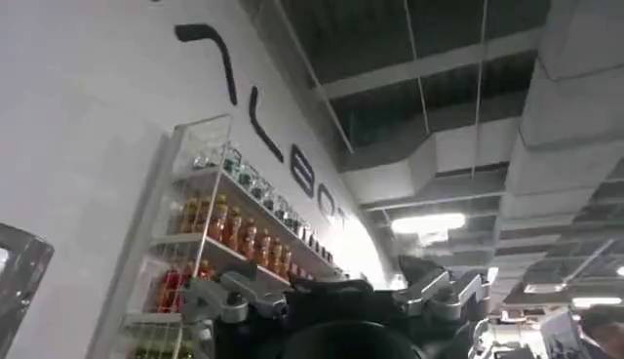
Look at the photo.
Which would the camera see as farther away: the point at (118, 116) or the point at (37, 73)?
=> point at (118, 116)
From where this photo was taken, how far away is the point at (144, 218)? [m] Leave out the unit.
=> 1.170
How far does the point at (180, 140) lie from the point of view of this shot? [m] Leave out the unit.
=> 1.370
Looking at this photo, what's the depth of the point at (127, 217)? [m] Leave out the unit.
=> 1.120
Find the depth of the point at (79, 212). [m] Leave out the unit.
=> 0.975
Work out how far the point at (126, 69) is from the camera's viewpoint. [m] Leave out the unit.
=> 1.243
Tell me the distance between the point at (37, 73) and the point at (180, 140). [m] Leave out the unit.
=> 0.527
